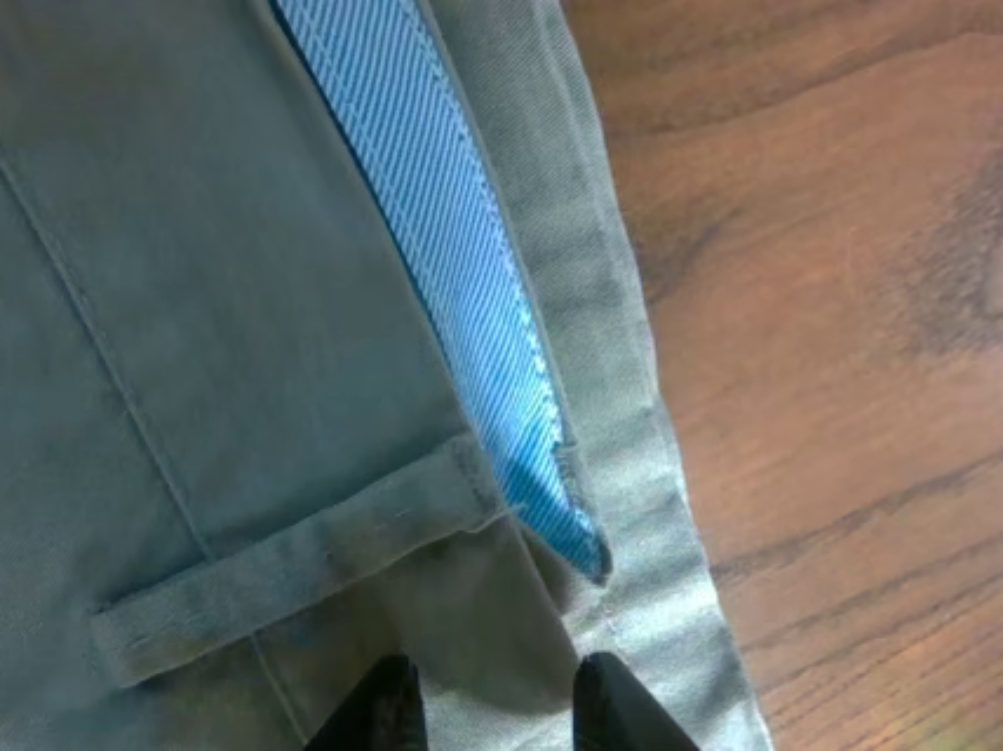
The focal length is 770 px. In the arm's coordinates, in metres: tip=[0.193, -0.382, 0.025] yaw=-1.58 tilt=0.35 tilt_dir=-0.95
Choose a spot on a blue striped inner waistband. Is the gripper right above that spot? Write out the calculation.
Blue striped inner waistband: at (445, 235)
Where the gripper would land: (461, 627)
Gap right in the image ≈ -0.001 m
Gap up in the image ≈ 0.055 m
Image right, in the arm's axes = (cos(yaw), sin(yaw)) = (cos(-1.58), sin(-1.58)) = (-0.009, -1.000)
Image up, in the arm's axes = (-sin(yaw), cos(yaw)) = (1.000, -0.009)
Move = gap right × image right + gap up × image up = -0.001 × (-0.009, -1.000) + 0.055 × (1.000, -0.009) = (0.055, 0.001) m
Goal = tip + move = (0.193, -0.382) + (0.055, 0.001) = (0.248, -0.381) m
Distance to move = √(0.055² + 0.001²) = 0.055 m
Lined up (within 0.02 m)? 0.055 ≥ 0.02, so no
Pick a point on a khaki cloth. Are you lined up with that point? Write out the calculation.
Khaki cloth: at (95, 353)
Where the gripper would land: (461, 627)
Gap right in the image ≈ -0.044 m
Gap up in the image ≈ 0.041 m
Image right, in the arm's axes = (cos(yaw), sin(yaw)) = (cos(-1.58), sin(-1.58)) = (-0.009, -1.000)
Image up, in the arm's axes = (-sin(yaw), cos(yaw)) = (1.000, -0.009)
Move = gap right × image right + gap up × image up = -0.044 × (-0.009, -1.000) + 0.041 × (1.000, -0.009) = (0.041, 0.044) m
Goal = tip + move = (0.193, -0.382) + (0.041, 0.044) = (0.234, -0.338) m
Distance to move = √(0.041² + 0.044²) = 0.060 m
Lined up (within 0.02 m)? 0.060 ≥ 0.02, so no
